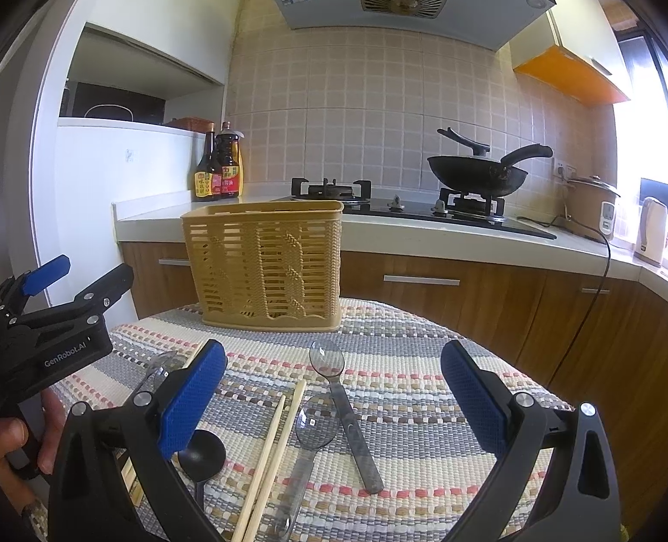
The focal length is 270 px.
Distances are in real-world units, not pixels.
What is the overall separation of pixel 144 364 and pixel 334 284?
0.24 m

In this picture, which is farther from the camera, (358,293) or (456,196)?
(456,196)

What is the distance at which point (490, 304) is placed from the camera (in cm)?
46.2

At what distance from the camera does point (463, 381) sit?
0.276ft

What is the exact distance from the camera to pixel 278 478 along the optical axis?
0.452ft

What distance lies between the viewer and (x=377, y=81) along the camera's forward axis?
81.3 centimetres

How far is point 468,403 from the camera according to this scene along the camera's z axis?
77 mm

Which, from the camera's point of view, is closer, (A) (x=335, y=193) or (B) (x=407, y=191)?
(A) (x=335, y=193)

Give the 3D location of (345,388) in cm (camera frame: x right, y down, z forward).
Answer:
(1.1, 10.8, 22.6)

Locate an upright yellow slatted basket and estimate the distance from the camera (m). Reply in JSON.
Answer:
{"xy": [267, 267], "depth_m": 0.281}

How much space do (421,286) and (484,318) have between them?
0.545 ft

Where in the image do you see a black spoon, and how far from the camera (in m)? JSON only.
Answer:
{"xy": [202, 454], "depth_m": 0.137}

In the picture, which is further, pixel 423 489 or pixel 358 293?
pixel 358 293

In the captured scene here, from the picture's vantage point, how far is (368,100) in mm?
846

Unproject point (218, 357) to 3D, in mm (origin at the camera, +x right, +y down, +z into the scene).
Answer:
(-49, 36, 99)

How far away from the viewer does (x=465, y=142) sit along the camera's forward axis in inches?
24.32

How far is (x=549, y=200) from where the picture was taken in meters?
0.87

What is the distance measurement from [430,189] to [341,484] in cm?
99.7

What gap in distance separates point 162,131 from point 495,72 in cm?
127.4
